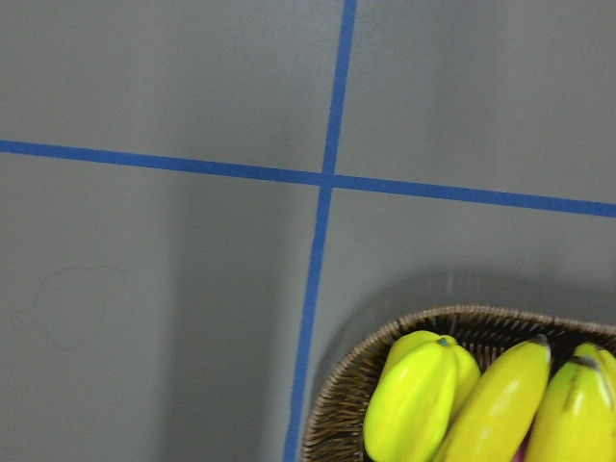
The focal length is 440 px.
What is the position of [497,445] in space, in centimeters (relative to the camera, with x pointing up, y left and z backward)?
(-12.4, -10.8, -25.4)

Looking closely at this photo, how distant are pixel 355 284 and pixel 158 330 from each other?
0.167 meters

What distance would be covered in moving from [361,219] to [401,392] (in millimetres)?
133

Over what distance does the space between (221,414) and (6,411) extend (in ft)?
0.616

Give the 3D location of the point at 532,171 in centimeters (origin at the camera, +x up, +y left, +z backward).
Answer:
(4.5, -17.3, -34.3)

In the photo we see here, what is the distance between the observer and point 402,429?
283 mm

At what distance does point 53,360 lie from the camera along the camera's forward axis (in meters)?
0.373

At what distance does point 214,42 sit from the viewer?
357 millimetres

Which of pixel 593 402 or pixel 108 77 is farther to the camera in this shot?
pixel 108 77

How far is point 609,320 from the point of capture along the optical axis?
342 mm

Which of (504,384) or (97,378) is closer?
(504,384)

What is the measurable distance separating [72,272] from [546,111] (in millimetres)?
401

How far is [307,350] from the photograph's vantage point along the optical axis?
359 mm

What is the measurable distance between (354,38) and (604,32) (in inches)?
7.49

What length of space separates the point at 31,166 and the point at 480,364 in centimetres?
39.6

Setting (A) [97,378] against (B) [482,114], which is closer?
(B) [482,114]

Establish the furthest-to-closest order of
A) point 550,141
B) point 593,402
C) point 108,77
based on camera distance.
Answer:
point 108,77, point 550,141, point 593,402

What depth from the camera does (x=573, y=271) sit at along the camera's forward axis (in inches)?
13.50

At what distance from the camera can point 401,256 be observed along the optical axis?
35.1 centimetres

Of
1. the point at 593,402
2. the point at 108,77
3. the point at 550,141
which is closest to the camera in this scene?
the point at 593,402

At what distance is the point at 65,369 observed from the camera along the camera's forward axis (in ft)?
1.224

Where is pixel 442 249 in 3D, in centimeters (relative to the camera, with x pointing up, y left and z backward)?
(-1.6, -10.5, -34.9)

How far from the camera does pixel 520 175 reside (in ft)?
1.127
